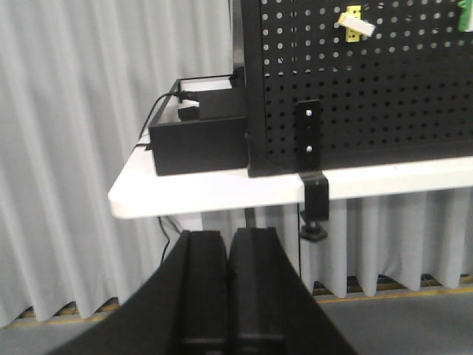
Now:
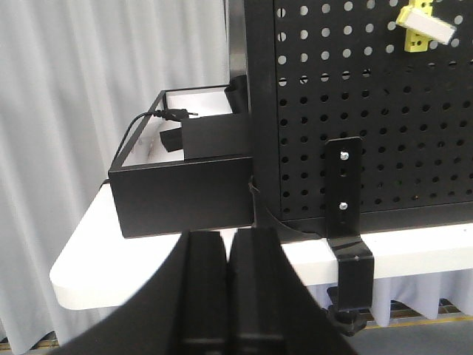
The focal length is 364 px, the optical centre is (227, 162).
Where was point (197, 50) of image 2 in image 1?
[205, 47]
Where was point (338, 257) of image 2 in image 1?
[304, 182]
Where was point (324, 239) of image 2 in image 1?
[297, 173]
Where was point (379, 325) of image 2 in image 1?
[367, 296]
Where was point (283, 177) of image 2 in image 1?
[268, 128]
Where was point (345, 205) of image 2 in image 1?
[310, 148]
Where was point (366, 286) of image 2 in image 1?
[323, 203]
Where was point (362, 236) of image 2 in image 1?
[323, 171]
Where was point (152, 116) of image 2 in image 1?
[172, 96]
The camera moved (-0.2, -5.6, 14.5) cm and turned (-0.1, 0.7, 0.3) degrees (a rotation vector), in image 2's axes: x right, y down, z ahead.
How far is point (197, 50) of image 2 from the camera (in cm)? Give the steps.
In image 1: (205, 47)
Lens distortion: small
With the camera's turn undone = (205, 47) rotated by (0.1, -0.7, -0.3) degrees = (200, 46)
Parallax in y = 46 - 50 = -4 px, too small to triangulate
Depth ≈ 100.3 cm
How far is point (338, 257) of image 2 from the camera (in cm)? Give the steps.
In image 1: (304, 182)
Lens distortion: small
With the camera's turn undone = (304, 182) rotated by (0.1, -0.7, -0.3) degrees = (299, 181)
Parallax in y = 181 - 257 = -76 px
Pixels from centre = 181 - 162 = 19 px
Depth = (focal length · move down - pixels from centre · move ahead) / parallax = (364 · (-5.6) - 19 · 14.5) / (-76) = (-2038.4 - 275.5) / (-76) = -2313.9 / (-76) = 30.4 cm
